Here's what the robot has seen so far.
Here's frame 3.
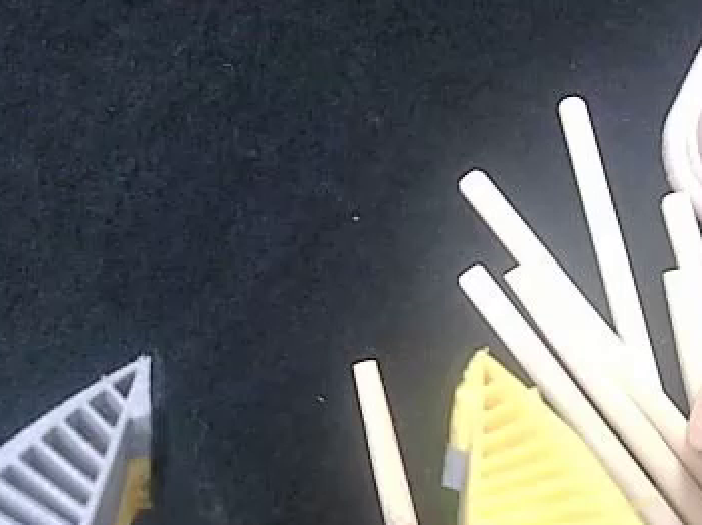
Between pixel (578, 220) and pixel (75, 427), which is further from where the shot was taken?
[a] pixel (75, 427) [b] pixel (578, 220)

b

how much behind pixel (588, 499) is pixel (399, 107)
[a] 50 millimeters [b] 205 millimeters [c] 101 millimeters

c

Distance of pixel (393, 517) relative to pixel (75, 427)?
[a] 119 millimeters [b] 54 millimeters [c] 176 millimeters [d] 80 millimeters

d

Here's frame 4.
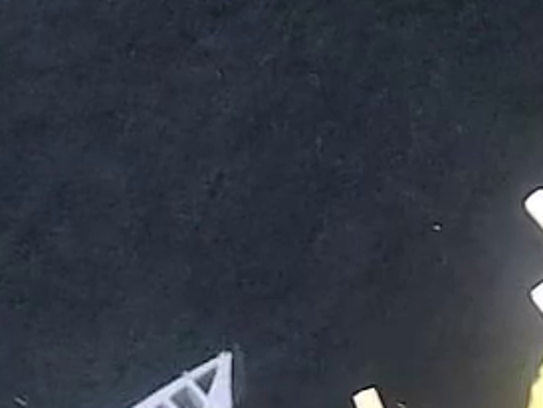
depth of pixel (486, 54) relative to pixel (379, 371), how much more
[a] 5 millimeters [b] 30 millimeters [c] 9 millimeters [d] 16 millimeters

b

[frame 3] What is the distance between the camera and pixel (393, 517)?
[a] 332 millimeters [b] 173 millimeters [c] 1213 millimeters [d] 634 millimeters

b

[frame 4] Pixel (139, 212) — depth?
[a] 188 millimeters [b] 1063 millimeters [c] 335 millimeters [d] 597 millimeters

a

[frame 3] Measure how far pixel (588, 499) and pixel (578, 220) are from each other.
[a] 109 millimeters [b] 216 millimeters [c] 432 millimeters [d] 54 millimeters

a

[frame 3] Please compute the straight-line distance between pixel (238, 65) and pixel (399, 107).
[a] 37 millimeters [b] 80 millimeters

a

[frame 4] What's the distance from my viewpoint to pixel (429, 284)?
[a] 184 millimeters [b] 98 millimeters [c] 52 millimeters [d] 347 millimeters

a

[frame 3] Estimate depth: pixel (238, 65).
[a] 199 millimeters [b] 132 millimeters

a

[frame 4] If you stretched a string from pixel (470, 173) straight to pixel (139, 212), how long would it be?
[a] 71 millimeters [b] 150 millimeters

a

